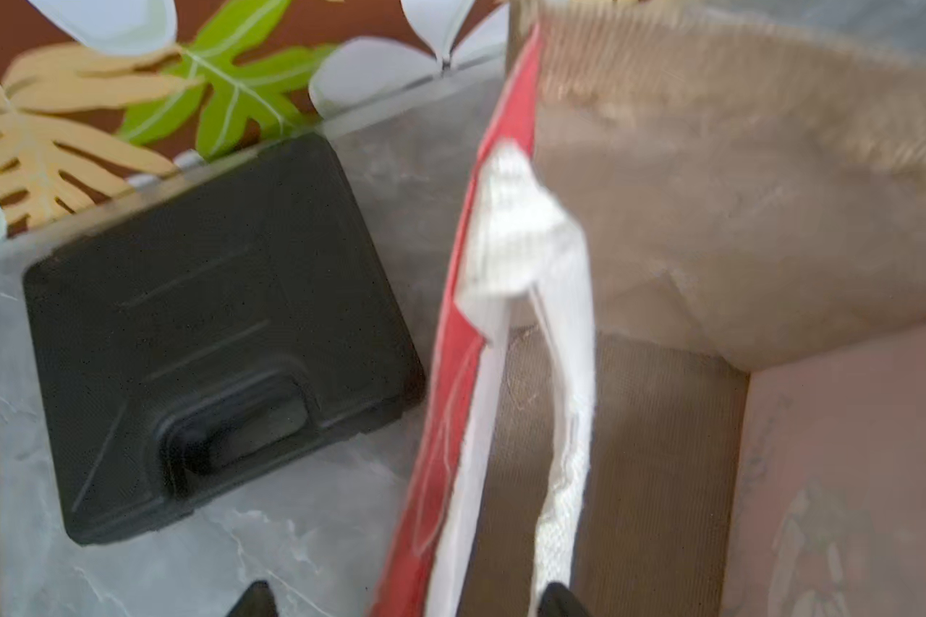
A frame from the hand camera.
Question: To move the black plastic case @ (x=221, y=334) toward the frame edge it is already nearest, should the wrist yaw right or left?
(1) left
(2) right
Answer: (2)

Question: If the bag @ (x=794, y=192) were pushed directly toward the centre of the photo, which way would it move in the image, right or left?
(1) right
(2) left
Answer: (2)

Question: The black plastic case @ (x=221, y=334) never gets reached by a sideways scan starting at the image centre if the scan goes which way, left or right?
(1) left
(2) right
Answer: (2)

